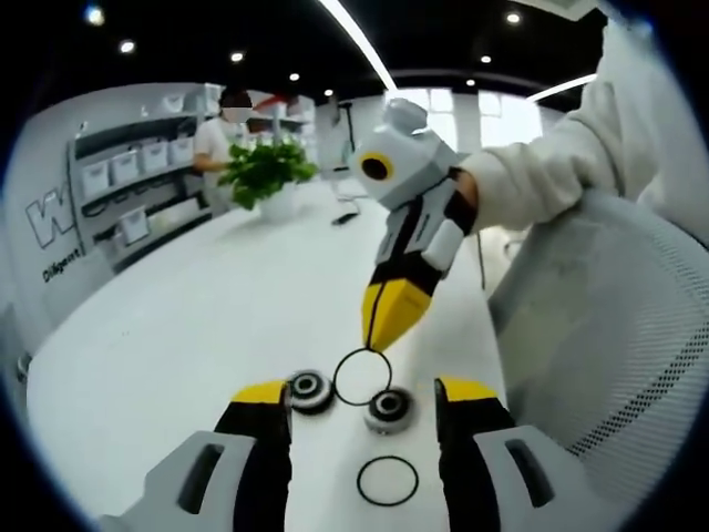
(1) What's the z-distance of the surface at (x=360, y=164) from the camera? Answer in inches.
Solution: 7 in.
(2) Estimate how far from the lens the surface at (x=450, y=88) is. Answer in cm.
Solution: I'd say 366 cm.
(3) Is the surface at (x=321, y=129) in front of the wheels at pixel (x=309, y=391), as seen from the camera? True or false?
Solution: False.
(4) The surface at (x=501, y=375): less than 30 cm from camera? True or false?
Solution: True.
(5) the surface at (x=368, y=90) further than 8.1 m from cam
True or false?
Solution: False.
